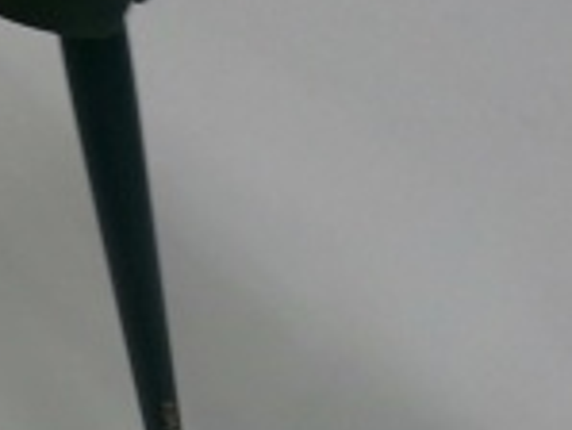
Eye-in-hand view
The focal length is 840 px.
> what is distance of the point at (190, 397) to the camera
I'd say 0.191 metres.
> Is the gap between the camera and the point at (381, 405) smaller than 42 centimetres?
yes
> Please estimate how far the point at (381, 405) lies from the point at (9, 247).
Roughly 0.104 metres.
